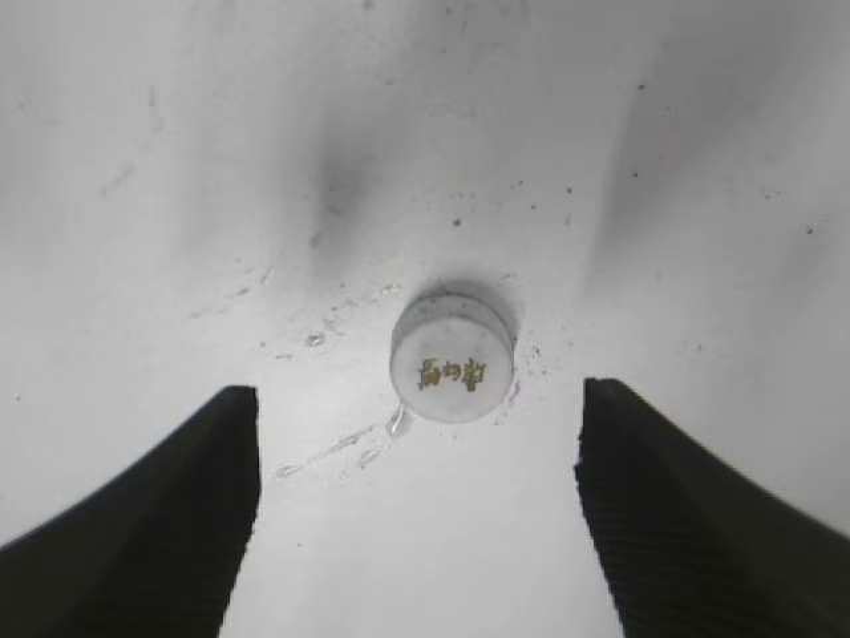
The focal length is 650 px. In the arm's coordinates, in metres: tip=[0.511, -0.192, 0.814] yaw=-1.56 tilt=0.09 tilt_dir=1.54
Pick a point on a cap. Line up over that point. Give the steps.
Cap: at (452, 356)
Where the gripper would land: (430, 357)
Gap right in the image: about 0.005 m
Gap up in the image: about 0.001 m
Image right, in the arm's axes = (cos(yaw), sin(yaw)) = (cos(-1.56), sin(-1.56)) = (0.011, -1.000)
Image up, in the arm's axes = (-sin(yaw), cos(yaw)) = (1.000, 0.011)
Move = gap right * image right + gap up * image up = 0.005 * (0.011, -1.000) + 0.001 * (1.000, 0.011) = (0.001, -0.005) m
Goal = tip + move = (0.511, -0.192) + (0.001, -0.005) = (0.512, -0.197) m
Length of the move = sqrt(0.001^2 + (-0.005)^2) = 0.005 m
Lined up to begin with (within 0.02 m)? 0.005 < 0.02, so yes
